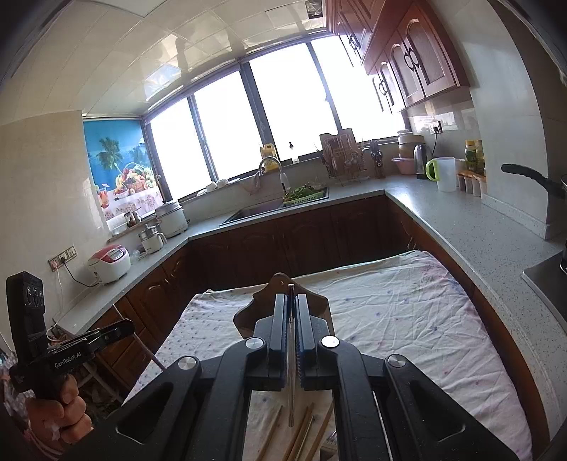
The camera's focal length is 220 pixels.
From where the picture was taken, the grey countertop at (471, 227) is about 0.49 meters away.
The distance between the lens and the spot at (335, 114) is 1.67 meters.
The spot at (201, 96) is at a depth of 1.79 meters.
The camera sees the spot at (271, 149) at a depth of 1.78 meters.
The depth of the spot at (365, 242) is 1.33 meters.
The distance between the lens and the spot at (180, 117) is 1.89 meters.
